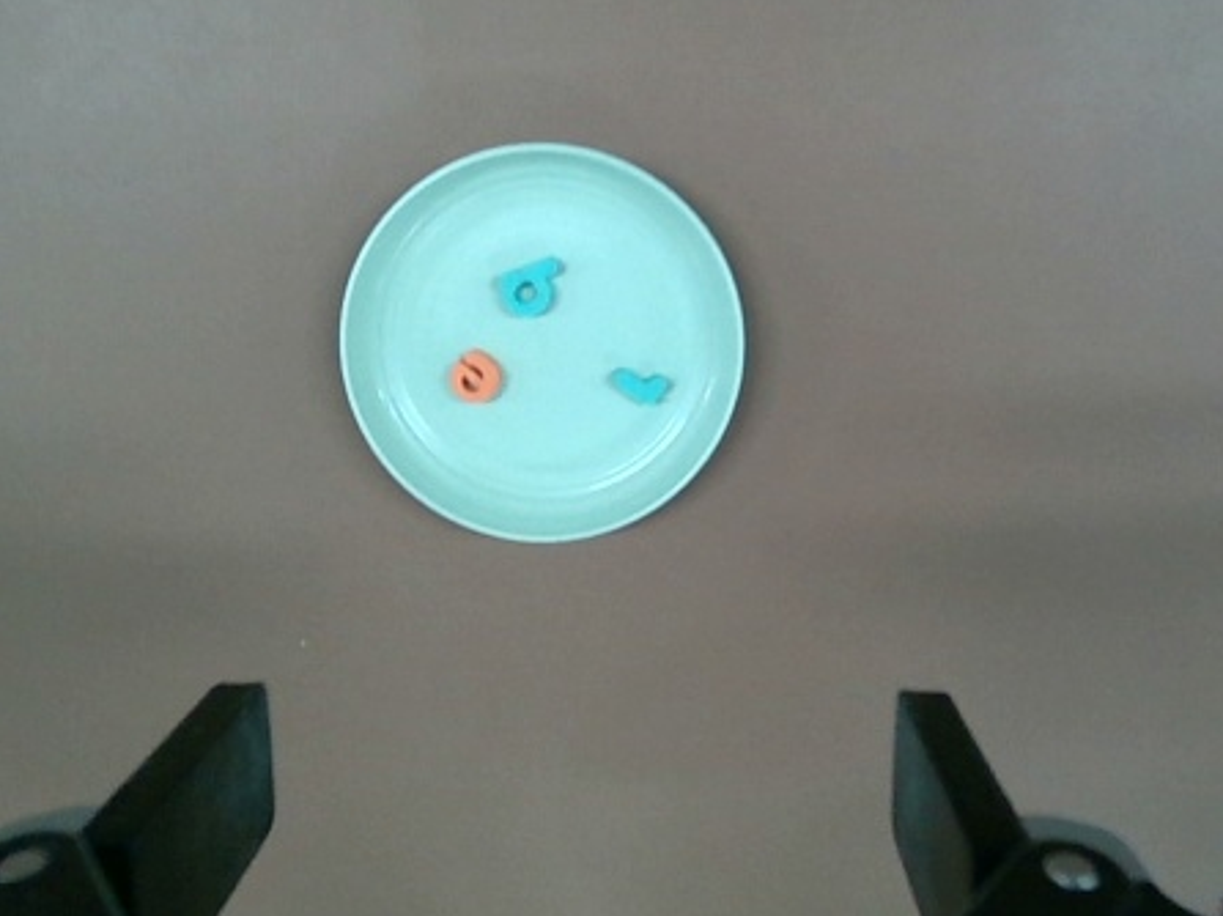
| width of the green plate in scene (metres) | 0.20 |
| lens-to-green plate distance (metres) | 0.55 |
